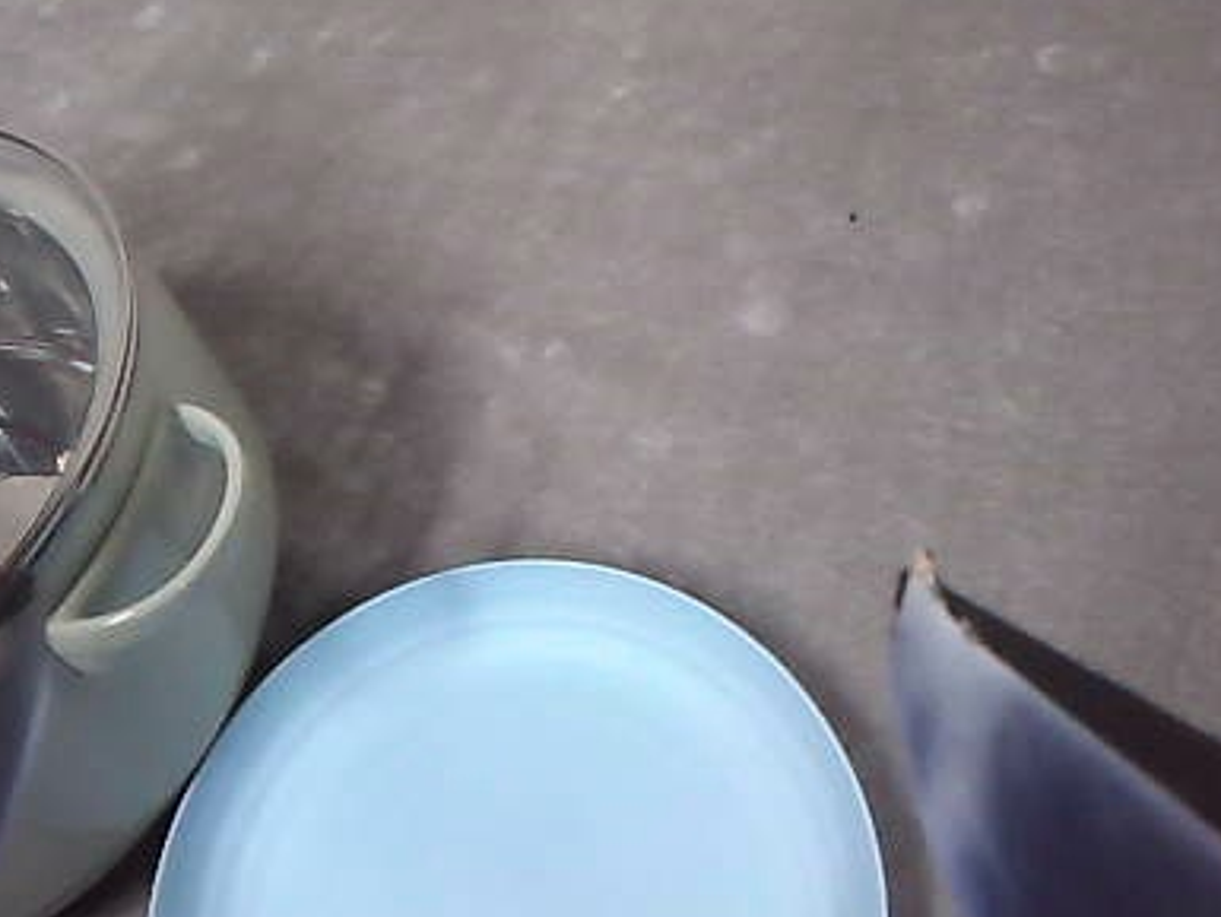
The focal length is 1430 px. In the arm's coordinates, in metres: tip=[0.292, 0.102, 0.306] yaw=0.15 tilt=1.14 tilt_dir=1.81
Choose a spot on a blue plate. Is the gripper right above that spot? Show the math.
Blue plate: at (509, 813)
Spot straight below the gripper: below the image
Error right in the image ≈ -0.039 m
Error up in the image ≈ 0.113 m
Image right, in the arm's axes = (cos(yaw), sin(yaw)) = (cos(0.15), sin(0.15)) = (0.989, 0.149)
Image up, in the arm's axes = (-sin(yaw), cos(yaw)) = (-0.149, 0.989)
Move = error right × image right + error up × image up = -0.039 × (0.989, 0.149) + 0.113 × (-0.149, 0.989) = (-0.055, 0.106) m
Goal = tip + move = (0.292, 0.102) + (-0.055, 0.106) = (0.237, 0.208) m
Length of the move = √((-0.055)² + 0.106²) = 0.119 m
Lined up (within 0.02 m)? 0.119 ≥ 0.02, so no
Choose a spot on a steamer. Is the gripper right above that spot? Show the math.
Steamer: at (147, 652)
Spot straight below the gripper: below the image
Error right in the image ≈ -0.121 m
Error up in the image ≈ 0.124 m
Image right, in the arm's axes = (cos(yaw), sin(yaw)) = (cos(0.15), sin(0.15)) = (0.989, 0.149)
Image up, in the arm's axes = (-sin(yaw), cos(yaw)) = (-0.149, 0.989)
Move = error right × image right + error up × image up = -0.121 × (0.989, 0.149) + 0.124 × (-0.149, 0.989) = (-0.138, 0.105) m
Goal = tip + move = (0.292, 0.102) + (-0.138, 0.105) = (0.154, 0.207) m
Length of the move = √((-0.138)² + 0.105²) = 0.173 m
Lined up (within 0.02 m)? 0.173 ≥ 0.02, so no
